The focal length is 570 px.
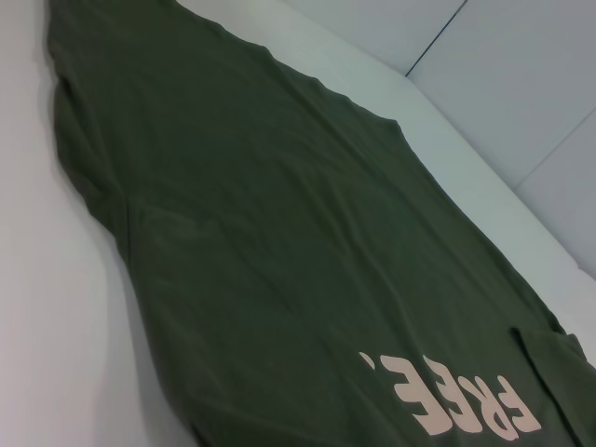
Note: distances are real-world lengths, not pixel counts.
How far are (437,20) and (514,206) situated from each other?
47.1cm

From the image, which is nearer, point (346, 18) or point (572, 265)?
point (572, 265)

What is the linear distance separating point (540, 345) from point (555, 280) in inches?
10.67

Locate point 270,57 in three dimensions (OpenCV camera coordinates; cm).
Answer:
(-2.6, -20.8, 69.4)

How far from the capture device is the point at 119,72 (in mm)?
433

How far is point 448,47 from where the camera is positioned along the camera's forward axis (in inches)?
48.01

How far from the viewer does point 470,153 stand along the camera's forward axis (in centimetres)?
108.5

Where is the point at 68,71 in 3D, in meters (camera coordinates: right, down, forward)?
(-0.150, -0.105, 0.384)

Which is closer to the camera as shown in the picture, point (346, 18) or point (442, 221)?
point (442, 221)

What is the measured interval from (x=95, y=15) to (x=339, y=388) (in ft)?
1.224

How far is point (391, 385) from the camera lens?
34.1cm

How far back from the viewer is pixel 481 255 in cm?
63.3

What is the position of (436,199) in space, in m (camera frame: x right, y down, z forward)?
(0.177, -0.034, 0.697)

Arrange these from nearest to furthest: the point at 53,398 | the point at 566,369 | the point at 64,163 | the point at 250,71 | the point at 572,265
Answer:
the point at 53,398 < the point at 64,163 < the point at 566,369 < the point at 250,71 < the point at 572,265

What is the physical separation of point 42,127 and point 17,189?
0.209 ft

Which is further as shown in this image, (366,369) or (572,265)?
(572,265)

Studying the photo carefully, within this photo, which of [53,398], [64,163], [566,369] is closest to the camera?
[53,398]

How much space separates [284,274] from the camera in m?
0.360

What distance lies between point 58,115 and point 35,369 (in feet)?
0.589

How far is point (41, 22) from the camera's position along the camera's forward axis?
41.9 centimetres

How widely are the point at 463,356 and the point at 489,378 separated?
0.083 ft

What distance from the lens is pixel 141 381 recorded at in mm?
237

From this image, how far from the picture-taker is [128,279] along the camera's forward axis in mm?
277
